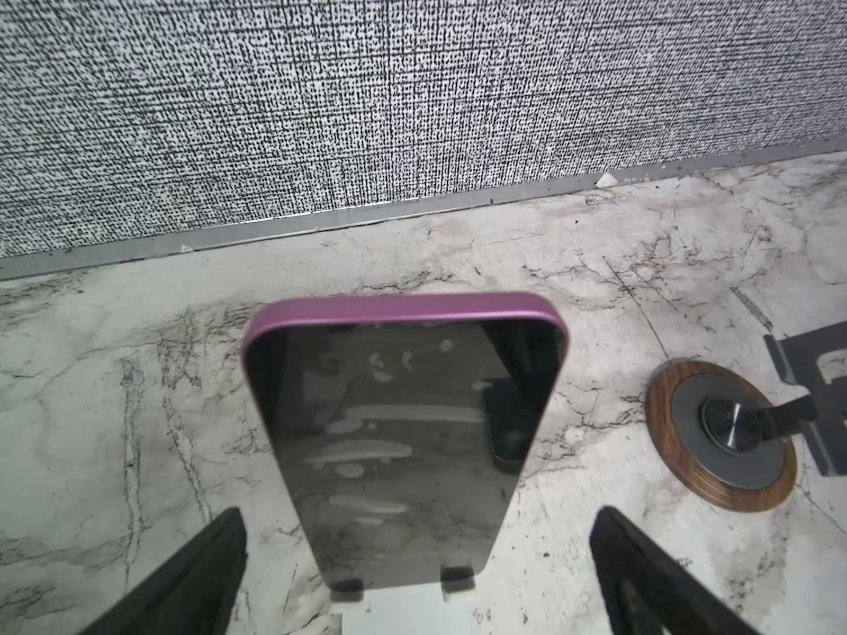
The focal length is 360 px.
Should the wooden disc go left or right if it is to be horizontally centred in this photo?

left

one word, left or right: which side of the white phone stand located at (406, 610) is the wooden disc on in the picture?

right

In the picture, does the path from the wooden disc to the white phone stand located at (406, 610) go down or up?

down

